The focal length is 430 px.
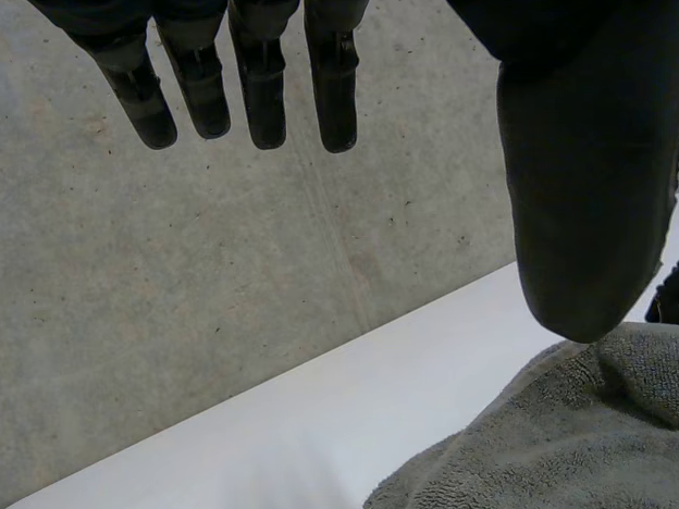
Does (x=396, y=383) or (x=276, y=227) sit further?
(x=276, y=227)

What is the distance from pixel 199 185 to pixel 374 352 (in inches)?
13.29

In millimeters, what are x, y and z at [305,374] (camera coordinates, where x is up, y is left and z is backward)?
(-172, 49, -610)

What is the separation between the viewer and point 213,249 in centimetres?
59.8

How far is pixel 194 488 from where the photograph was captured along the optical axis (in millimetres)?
438

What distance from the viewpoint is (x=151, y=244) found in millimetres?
572

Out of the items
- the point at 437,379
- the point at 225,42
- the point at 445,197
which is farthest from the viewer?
the point at 445,197

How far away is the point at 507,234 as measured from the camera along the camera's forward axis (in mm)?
752

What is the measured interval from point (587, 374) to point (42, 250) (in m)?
0.603

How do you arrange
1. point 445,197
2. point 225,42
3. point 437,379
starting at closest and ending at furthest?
point 437,379, point 225,42, point 445,197

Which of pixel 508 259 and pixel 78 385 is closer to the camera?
pixel 78 385

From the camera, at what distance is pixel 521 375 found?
1.028 feet

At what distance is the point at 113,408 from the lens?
568mm

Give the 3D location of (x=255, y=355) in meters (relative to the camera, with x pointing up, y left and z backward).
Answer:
(-0.147, 0.123, -0.624)

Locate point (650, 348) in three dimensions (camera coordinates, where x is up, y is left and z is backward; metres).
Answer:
(-0.062, -0.203, -0.277)

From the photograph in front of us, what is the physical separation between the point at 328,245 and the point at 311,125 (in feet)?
0.588

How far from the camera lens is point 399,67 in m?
0.670

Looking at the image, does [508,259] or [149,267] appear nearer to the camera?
[149,267]

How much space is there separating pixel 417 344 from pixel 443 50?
1.546 ft

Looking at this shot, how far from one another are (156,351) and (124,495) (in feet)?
0.577

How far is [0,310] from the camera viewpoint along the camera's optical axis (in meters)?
0.522

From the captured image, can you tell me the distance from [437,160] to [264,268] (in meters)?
0.330

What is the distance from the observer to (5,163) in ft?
1.691
